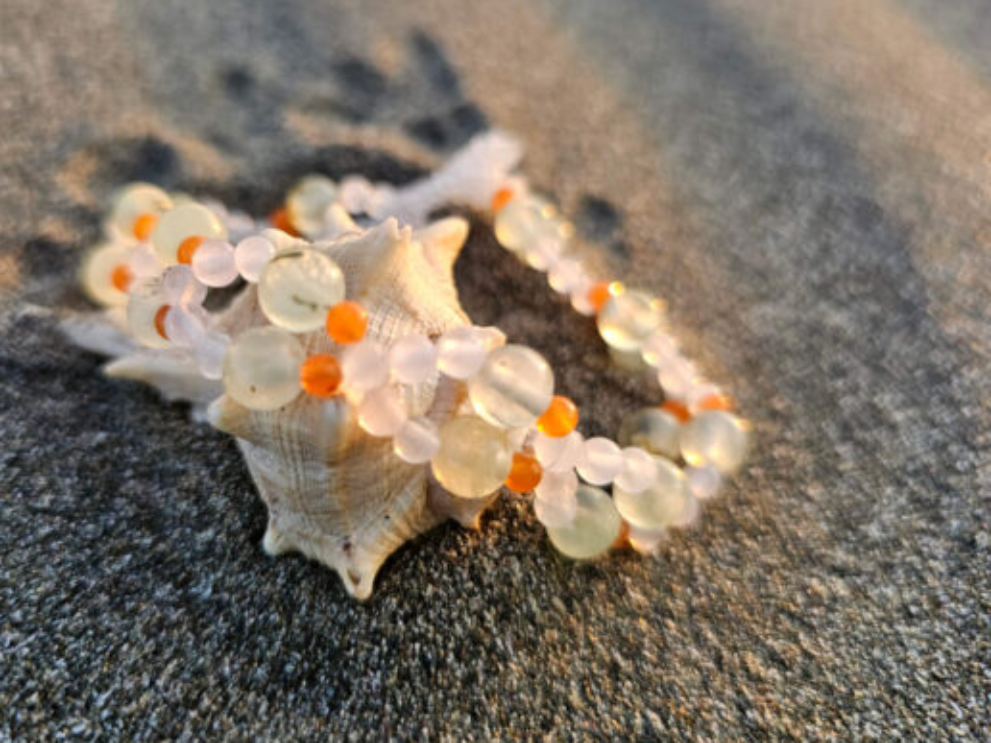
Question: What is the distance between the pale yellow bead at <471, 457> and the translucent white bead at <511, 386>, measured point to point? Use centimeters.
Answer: Roughly 0.8 cm

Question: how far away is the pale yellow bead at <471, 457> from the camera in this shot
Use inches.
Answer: Roughly 4.4 in

